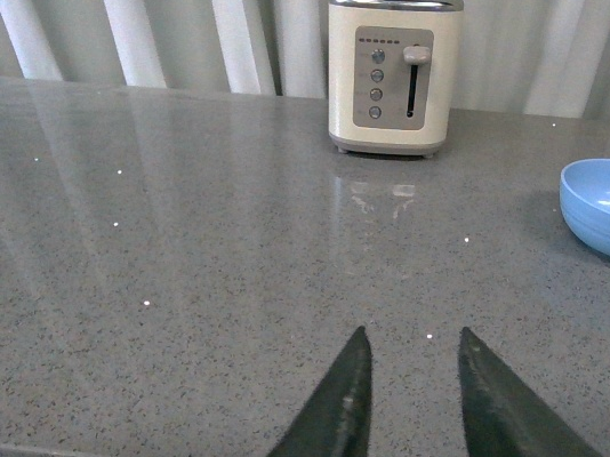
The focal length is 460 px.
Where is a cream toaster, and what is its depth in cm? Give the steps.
Pixel: (394, 33)
Edge pixels: (329, 65), (454, 72)
Span in the image = sqrt((454 - 329)**2 + (72 - 65)**2) = 125 px
Physical span ~ 14.8 cm
Distance from the camera = focal length * physical span / span in the image = 460 * 14.8 / 125 = 54.5 cm
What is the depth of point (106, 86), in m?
0.86
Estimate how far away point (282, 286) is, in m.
0.37
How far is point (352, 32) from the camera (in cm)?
50.6
